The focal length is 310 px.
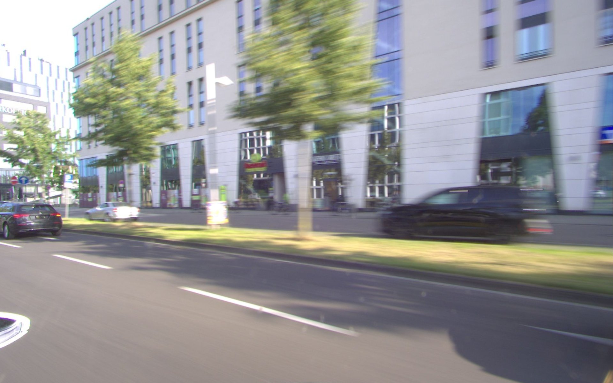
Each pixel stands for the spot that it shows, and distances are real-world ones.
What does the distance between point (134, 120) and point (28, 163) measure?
12800 mm

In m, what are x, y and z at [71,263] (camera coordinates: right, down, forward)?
(-5.59, 1.52, 7.45)

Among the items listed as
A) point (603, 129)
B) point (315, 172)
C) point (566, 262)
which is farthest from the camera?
point (315, 172)

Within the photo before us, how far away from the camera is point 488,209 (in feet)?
28.2

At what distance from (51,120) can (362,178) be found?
20.9 m

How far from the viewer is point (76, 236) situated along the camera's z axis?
13.1m

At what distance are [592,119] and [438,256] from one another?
50.2 ft

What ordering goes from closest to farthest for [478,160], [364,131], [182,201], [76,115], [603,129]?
[76,115] < [603,129] < [478,160] < [364,131] < [182,201]

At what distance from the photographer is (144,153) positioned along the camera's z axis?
13727mm

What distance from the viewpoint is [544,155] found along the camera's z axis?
56.1 ft

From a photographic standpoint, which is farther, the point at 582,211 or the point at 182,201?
the point at 182,201

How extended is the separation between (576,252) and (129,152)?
17006 millimetres

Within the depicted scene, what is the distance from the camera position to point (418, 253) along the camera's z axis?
7649 millimetres

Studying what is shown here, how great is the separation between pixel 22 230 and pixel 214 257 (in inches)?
359

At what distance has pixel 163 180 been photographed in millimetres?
35641

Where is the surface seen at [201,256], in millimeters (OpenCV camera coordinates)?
(-2830, 1537, 8419)

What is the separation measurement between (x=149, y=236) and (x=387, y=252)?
896 cm

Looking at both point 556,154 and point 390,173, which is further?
point 390,173

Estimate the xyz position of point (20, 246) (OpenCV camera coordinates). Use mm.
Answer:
(-9374, 1534, 10259)

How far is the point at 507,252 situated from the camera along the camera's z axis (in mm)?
7222

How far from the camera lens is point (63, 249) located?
954 cm

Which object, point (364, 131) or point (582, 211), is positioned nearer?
point (582, 211)

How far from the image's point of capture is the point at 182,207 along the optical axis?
3384 cm
